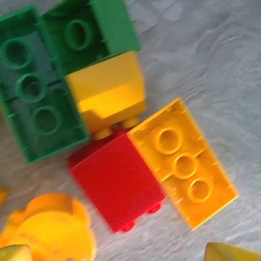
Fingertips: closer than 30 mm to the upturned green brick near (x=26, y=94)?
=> no
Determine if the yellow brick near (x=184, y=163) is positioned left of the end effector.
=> no
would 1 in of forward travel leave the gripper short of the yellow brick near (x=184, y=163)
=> yes
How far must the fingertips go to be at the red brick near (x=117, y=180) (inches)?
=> 1.7
